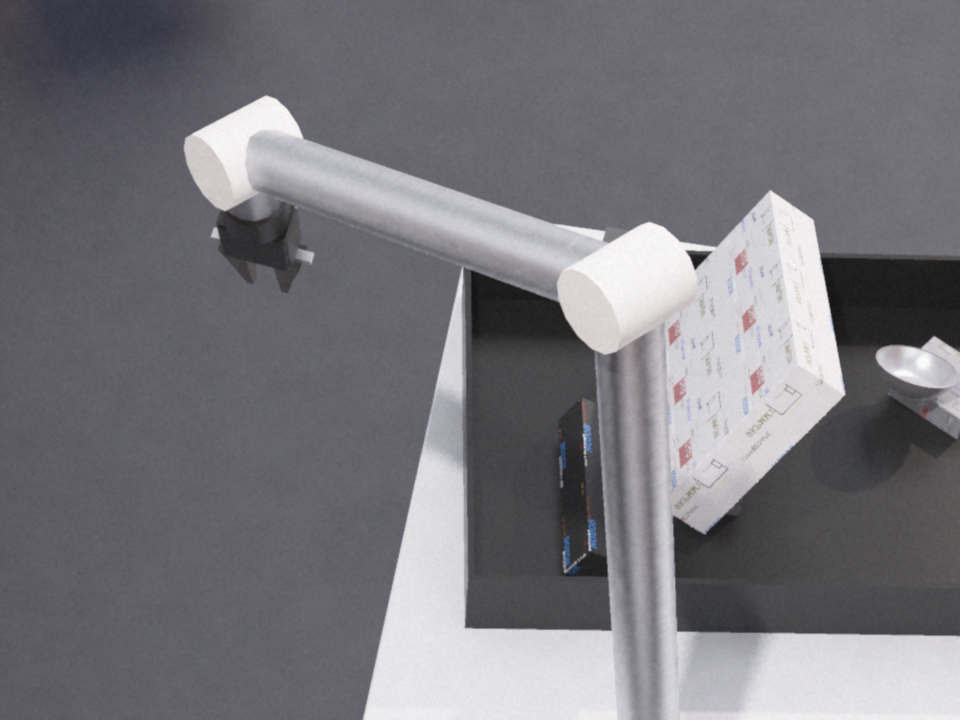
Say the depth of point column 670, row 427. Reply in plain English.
Close to 2.38 meters.
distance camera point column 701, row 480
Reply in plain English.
That's 2.30 meters.
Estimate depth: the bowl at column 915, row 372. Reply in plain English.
That's 2.53 meters.
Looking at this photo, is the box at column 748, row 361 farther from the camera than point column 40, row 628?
No.
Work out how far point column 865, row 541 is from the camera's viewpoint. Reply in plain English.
I'd say 2.44 meters.
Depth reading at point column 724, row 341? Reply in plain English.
Roughly 2.38 meters.
